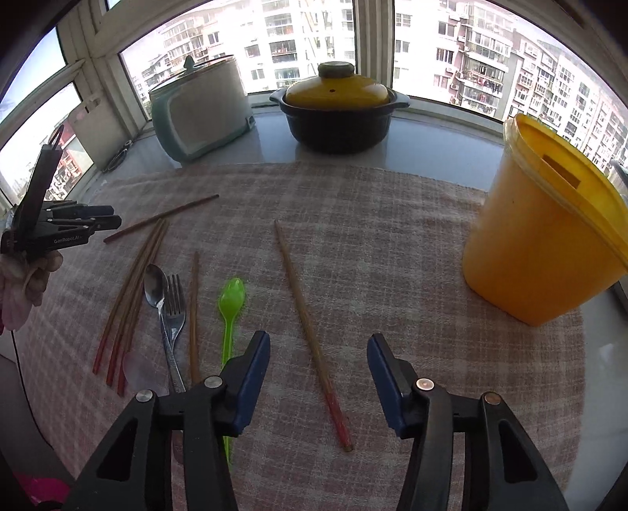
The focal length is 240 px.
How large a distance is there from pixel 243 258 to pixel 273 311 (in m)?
0.07

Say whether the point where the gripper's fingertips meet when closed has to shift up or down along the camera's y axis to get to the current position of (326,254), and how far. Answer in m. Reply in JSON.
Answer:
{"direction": "up", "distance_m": 0.054}

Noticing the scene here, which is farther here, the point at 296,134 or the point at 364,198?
the point at 296,134

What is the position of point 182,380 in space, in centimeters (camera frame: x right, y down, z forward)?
(-11.7, 9.4, 17.3)

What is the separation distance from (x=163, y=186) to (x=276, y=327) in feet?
1.01

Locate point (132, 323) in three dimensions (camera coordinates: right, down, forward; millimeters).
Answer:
(-199, 54, 201)

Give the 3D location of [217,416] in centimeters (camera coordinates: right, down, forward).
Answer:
(-3.2, 4.7, 6.4)

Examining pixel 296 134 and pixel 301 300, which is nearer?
pixel 301 300

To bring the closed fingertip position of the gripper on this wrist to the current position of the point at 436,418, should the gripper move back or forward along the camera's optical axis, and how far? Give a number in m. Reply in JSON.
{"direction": "back", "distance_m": 0.071}

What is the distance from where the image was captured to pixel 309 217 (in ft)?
0.81

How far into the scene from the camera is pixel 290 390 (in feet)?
0.55

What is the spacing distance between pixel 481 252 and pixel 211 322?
23.7 cm

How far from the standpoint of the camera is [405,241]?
222 millimetres

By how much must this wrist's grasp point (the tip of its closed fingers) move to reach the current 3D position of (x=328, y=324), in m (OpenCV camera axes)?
(0.008, 0.004, 0.061)

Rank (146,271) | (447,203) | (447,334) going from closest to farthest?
1. (447,334)
2. (146,271)
3. (447,203)

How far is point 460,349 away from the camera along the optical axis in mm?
166

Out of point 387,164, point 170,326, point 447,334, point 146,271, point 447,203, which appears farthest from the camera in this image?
point 387,164

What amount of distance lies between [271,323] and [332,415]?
0.292ft

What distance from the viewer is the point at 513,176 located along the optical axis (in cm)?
9.8

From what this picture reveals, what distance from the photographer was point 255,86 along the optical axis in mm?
416

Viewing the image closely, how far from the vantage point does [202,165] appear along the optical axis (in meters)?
0.33

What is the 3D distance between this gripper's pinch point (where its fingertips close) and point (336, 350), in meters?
0.06

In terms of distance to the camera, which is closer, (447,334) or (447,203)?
(447,334)

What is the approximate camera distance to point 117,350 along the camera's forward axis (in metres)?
0.19

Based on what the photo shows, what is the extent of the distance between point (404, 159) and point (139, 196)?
42.8cm

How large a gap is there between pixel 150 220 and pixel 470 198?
0.43 meters

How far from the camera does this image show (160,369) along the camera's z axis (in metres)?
0.18
